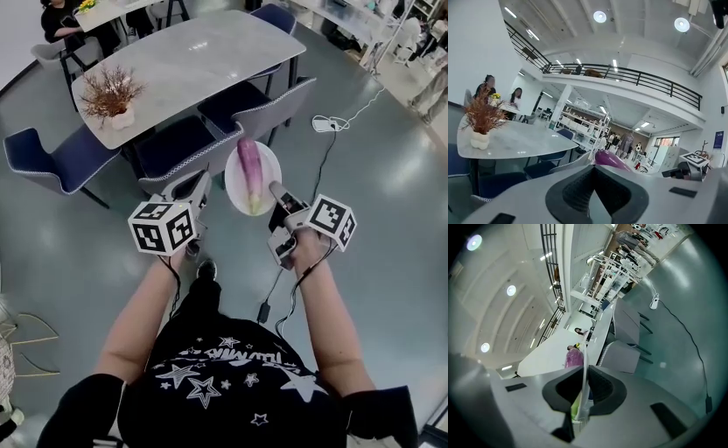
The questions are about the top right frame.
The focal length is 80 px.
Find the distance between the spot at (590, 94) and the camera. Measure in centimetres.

492.1 centimetres

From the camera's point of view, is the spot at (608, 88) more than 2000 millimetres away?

yes

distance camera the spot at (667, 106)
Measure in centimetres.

210.9 centimetres

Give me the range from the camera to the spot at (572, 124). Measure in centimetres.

325.2 centimetres

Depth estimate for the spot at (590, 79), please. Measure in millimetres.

3369 millimetres

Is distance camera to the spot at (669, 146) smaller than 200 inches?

yes

